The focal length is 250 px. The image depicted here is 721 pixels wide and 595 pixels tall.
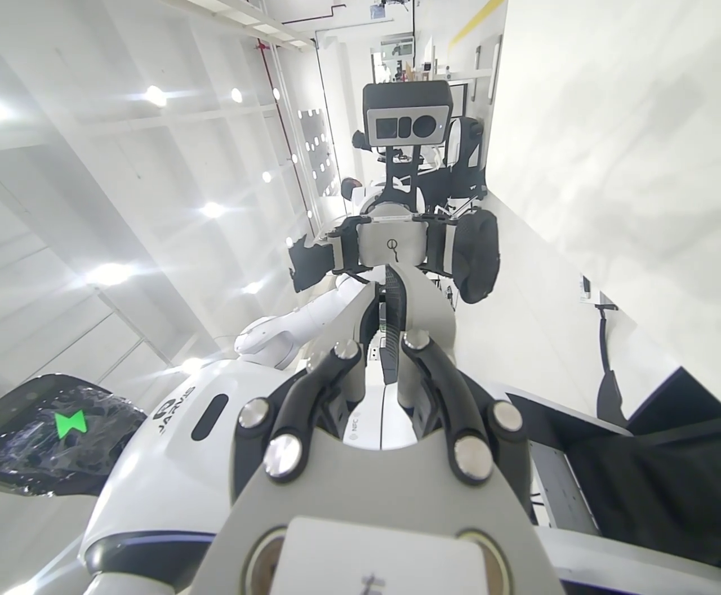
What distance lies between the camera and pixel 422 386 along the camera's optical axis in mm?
81

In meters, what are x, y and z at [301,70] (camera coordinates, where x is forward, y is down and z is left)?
(6.092, -5.048, 1.963)

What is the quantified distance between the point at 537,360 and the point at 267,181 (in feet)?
20.792

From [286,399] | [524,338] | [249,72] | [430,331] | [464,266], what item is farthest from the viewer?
[249,72]

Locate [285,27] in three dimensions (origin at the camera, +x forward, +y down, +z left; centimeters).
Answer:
(541.8, -539.5, 208.4)

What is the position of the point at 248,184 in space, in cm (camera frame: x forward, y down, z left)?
(544.5, -203.9, 290.1)

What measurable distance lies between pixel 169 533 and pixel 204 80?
660.7 centimetres

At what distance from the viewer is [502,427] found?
0.065m

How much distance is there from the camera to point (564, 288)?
1.421 metres

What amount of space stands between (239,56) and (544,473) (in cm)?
782.1

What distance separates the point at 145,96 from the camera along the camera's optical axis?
383.3 cm

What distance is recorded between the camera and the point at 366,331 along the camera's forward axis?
4.02 inches

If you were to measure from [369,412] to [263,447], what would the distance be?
0.384m

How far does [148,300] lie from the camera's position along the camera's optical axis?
4.055 meters

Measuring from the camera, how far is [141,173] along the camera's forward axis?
3.765 m

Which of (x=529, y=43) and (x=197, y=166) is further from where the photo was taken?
(x=197, y=166)

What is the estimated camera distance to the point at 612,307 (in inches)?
41.11

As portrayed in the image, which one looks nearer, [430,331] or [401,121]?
[430,331]

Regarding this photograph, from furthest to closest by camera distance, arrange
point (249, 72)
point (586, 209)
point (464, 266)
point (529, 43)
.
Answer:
point (249, 72) → point (529, 43) → point (586, 209) → point (464, 266)

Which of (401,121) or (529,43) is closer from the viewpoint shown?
(401,121)

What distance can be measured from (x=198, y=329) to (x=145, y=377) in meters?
0.948

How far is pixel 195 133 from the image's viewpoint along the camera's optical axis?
14.490ft

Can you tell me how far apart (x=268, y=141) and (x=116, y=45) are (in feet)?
8.800
